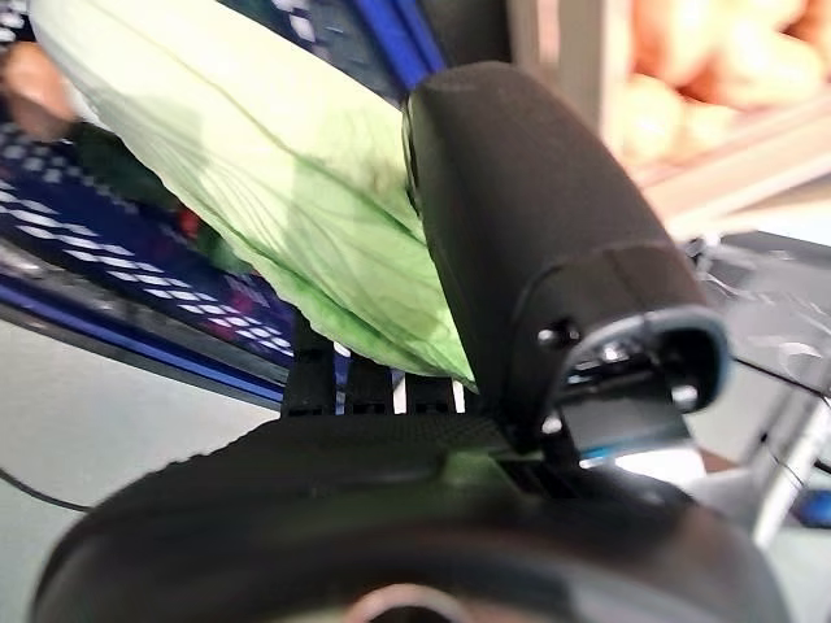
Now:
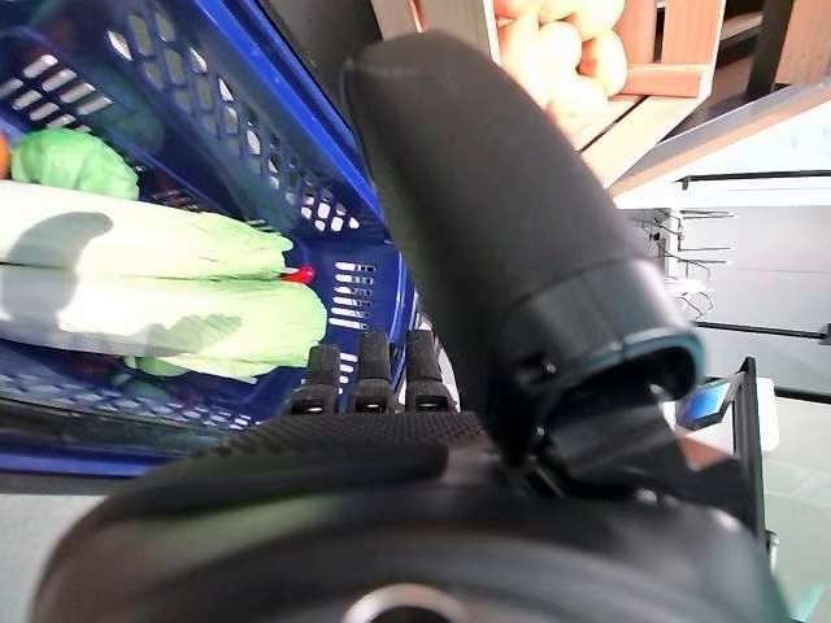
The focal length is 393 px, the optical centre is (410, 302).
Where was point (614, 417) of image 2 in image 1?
on the gripper
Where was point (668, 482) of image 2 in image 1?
on the gripper
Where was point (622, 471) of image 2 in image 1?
on the gripper
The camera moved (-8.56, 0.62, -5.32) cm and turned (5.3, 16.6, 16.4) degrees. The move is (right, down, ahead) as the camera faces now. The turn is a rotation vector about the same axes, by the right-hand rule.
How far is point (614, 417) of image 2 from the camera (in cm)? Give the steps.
Match in image 1: it moves with the camera, so can't triangulate
Estimated depth: about 6.1 cm
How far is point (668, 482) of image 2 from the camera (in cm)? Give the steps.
Match in image 1: it moves with the camera, so can't triangulate
Estimated depth: about 5.7 cm
